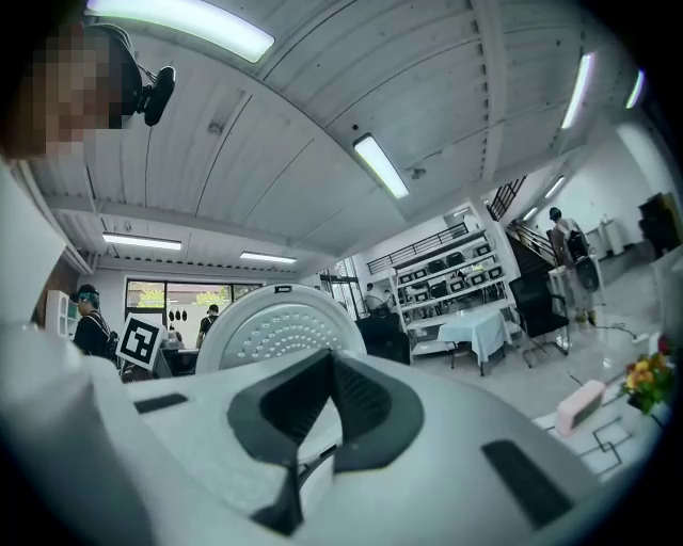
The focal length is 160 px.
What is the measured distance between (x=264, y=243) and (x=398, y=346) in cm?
271.8

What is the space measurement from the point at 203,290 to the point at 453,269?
5292mm

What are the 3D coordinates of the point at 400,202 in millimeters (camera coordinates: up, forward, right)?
(1303, 2724, 1274)

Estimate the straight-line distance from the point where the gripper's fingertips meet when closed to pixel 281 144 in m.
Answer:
1.90

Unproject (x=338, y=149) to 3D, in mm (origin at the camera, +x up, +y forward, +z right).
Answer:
(1200, 1357, 66)

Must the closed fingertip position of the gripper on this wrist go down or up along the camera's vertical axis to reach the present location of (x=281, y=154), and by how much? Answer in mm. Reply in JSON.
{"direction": "up", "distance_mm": 1314}

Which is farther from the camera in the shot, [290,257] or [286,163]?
[290,257]

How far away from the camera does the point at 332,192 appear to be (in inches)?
86.48

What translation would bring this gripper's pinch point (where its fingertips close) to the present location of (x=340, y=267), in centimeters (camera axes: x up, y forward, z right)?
(21.9, 530.3, 30.2)

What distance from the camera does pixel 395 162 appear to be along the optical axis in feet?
6.03

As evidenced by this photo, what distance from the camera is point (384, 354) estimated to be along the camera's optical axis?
2.922ft

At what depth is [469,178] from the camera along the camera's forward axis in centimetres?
223.2

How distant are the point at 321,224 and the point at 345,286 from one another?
9.291 ft

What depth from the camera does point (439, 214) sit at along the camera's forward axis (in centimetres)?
284.1

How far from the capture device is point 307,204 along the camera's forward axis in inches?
91.73

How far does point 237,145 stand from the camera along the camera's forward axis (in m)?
1.20

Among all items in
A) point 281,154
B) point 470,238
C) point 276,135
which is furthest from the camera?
point 470,238

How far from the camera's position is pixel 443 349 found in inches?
86.31

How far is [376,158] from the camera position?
135.6cm

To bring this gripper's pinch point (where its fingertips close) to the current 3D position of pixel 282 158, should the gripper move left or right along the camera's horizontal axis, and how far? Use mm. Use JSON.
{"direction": "left", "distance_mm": 535}

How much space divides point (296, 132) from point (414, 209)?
274.9cm

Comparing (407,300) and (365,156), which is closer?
(365,156)

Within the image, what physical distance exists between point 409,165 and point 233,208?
2571 mm

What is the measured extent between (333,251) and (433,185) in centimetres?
267.3

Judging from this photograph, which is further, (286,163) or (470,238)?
(470,238)

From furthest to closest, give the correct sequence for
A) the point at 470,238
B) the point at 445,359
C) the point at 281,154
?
the point at 470,238 > the point at 445,359 > the point at 281,154

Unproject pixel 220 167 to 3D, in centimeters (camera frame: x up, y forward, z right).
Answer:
(113.7, 136.4, -121.6)
